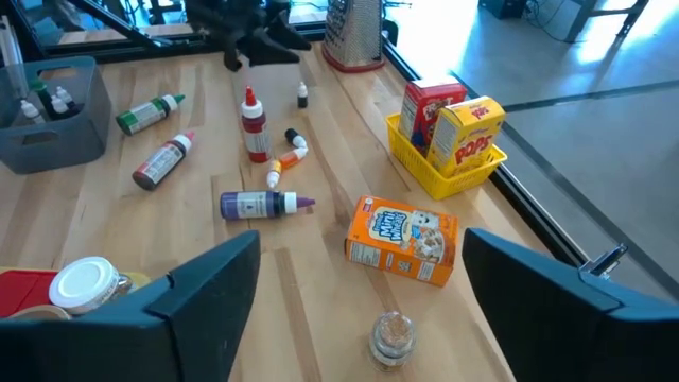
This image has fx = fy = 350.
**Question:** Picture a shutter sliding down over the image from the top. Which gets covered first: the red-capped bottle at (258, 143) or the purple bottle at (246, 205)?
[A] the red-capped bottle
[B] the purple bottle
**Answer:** A

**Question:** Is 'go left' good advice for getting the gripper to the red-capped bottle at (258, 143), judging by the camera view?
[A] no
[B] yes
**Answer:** B

